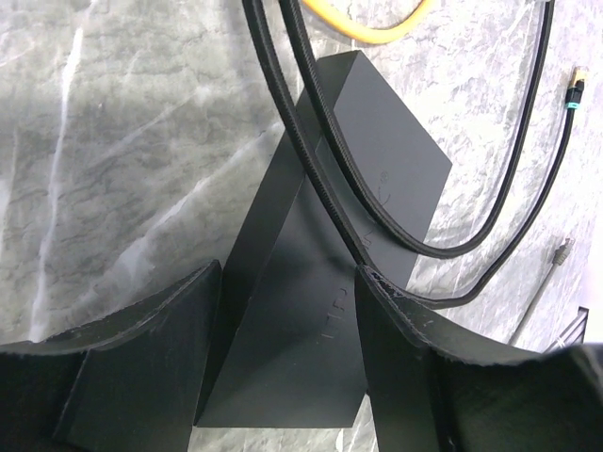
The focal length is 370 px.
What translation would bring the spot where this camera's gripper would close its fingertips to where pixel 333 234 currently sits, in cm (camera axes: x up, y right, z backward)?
(1.5, 2.0, -1.1)

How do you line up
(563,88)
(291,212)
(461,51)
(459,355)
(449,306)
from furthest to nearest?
(563,88) → (449,306) → (461,51) → (291,212) → (459,355)

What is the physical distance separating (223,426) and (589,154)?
1.900 feet

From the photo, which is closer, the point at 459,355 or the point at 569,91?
the point at 459,355

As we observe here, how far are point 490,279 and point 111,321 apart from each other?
1.093 ft

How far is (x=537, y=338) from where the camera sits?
1.628 ft

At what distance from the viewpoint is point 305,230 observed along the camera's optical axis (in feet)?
0.496

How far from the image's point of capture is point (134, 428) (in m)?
0.078

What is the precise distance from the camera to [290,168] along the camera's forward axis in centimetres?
15.2

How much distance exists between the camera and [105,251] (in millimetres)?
125

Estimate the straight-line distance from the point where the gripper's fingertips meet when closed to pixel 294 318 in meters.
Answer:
0.022

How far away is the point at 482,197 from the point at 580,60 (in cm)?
24.4

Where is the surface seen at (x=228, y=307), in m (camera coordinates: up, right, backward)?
(-0.031, -0.029, -0.147)

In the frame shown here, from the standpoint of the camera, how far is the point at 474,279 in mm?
325

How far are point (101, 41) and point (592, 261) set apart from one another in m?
0.798

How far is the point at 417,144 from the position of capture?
19.7 centimetres

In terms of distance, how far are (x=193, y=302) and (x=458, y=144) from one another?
0.734 feet

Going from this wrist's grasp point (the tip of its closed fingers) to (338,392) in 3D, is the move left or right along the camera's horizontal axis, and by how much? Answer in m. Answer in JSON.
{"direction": "right", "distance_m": 0.025}

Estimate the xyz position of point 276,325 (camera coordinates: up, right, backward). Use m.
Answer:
(-0.040, -0.010, -0.151)

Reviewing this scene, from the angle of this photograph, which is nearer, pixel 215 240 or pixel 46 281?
pixel 46 281

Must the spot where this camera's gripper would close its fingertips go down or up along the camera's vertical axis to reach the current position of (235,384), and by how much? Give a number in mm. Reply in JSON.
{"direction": "down", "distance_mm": 43}

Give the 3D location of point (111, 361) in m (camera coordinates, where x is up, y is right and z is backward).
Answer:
(-0.025, -0.035, -0.068)

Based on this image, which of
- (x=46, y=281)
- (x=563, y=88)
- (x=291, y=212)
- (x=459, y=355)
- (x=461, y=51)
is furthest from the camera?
(x=563, y=88)

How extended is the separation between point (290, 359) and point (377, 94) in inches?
4.93

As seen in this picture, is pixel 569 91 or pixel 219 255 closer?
pixel 219 255

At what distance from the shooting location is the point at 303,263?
15.4cm

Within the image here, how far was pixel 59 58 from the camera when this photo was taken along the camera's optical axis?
10.7 cm
